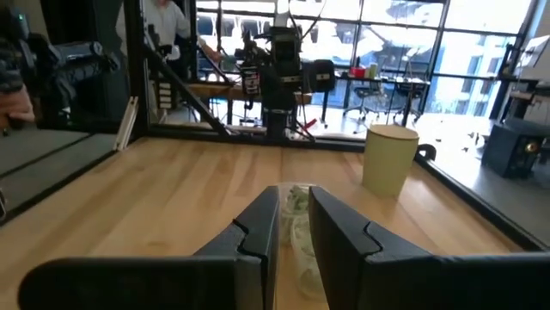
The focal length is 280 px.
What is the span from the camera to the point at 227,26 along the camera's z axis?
146.79 inches

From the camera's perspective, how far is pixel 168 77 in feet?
2.289

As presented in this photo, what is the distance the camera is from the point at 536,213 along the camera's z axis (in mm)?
2270

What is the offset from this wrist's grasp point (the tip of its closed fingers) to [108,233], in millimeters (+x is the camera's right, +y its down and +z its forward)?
(-227, 87, 257)

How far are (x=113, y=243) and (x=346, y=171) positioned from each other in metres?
0.464

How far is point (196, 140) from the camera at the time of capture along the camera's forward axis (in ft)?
2.472

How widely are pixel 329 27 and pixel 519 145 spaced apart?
2.697 metres

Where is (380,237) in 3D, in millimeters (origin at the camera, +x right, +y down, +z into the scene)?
(26, 20, 68)

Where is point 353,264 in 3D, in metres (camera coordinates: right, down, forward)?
(0.019, 0.027, 0.068)

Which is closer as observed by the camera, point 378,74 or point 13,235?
point 13,235

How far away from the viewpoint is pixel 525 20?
12.770 feet

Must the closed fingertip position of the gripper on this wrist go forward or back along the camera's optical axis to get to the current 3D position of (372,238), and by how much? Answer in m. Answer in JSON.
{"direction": "back", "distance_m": 0.042}

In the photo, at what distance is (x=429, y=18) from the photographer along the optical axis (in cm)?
397.0

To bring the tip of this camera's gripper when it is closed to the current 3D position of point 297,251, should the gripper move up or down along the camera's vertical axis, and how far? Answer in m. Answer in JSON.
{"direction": "down", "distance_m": 0.079}

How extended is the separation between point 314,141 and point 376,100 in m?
3.813

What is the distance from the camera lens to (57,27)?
9.045 ft

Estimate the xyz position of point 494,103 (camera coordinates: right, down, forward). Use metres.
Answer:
(3.259, -0.726, 4.083)

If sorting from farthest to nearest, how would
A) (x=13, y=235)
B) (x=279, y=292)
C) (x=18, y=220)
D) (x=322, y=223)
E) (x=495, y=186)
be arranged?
1. (x=495, y=186)
2. (x=18, y=220)
3. (x=13, y=235)
4. (x=279, y=292)
5. (x=322, y=223)

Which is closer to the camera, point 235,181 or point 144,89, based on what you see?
point 235,181

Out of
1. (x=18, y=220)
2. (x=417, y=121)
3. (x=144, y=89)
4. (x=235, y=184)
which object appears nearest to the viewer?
(x=18, y=220)

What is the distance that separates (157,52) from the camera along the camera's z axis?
0.689 metres

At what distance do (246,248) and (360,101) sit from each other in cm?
444.5

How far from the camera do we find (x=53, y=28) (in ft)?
9.045

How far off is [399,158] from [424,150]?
0.956 feet

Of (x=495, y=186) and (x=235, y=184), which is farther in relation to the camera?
(x=495, y=186)

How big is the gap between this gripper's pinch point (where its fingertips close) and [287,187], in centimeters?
31.4

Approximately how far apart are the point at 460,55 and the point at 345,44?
171.7 centimetres
